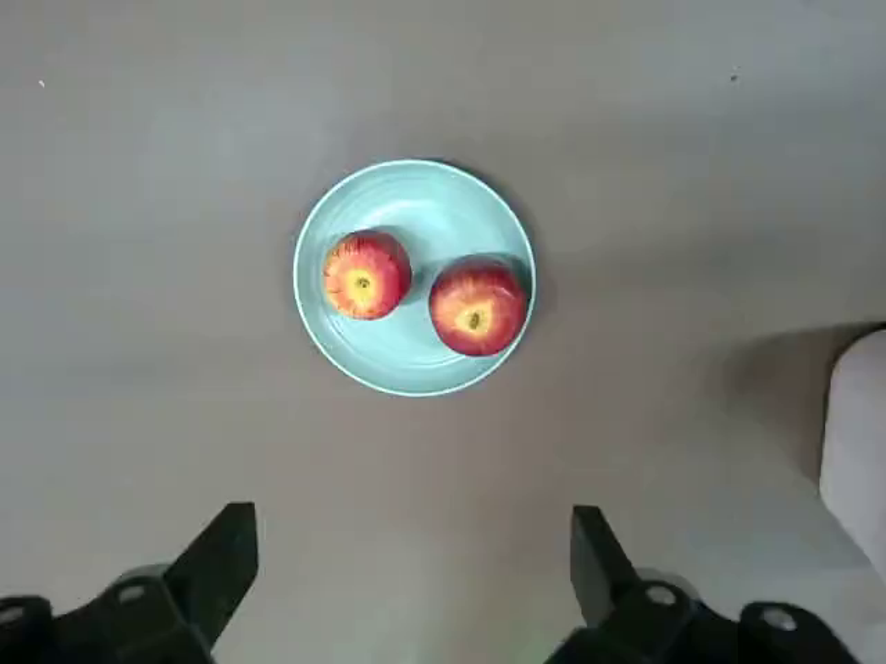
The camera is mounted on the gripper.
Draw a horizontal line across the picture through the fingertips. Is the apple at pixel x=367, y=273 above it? Yep.
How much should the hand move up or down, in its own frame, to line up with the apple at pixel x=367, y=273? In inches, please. Up 2.7 inches.
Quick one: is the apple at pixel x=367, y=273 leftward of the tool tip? Yep.
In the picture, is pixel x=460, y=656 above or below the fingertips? Below.
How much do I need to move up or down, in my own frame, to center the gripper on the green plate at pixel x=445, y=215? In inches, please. Up 4.5 inches.
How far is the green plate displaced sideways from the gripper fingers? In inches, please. Right 0.1 inches.
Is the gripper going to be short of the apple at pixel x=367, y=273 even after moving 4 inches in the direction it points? Yep.
